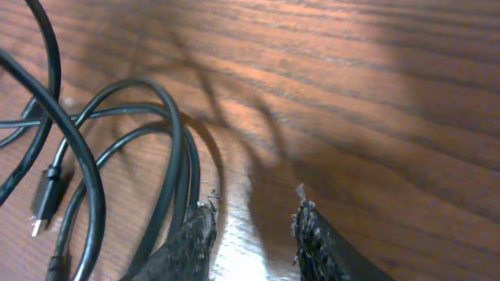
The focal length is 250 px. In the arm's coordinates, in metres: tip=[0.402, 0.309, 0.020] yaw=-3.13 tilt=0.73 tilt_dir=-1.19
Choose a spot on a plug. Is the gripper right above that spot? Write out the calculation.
Plug: pixel (51, 190)
Where the gripper would land: (264, 226)
Error right in the picture ≈ -0.136 m
Error up in the picture ≈ 0.017 m
Picture right, in the arm's axes = (cos(yaw), sin(yaw)) = (cos(-3.13), sin(-3.13)) = (-1.000, -0.012)
Picture up, in the arm's axes = (-sin(yaw), cos(yaw)) = (0.012, -1.000)
Move = error right × picture right + error up × picture up = -0.136 × (-1.000, -0.012) + 0.017 × (0.012, -1.000) = (0.136, -0.015) m
New position = tip + move = (0.402, 0.309) + (0.136, -0.015) = (0.538, 0.294) m
Length of the move = √(0.136² + (-0.015)²) = 0.137 m
Lined up (within 0.02 m)? 0.137 ≥ 0.02, so no
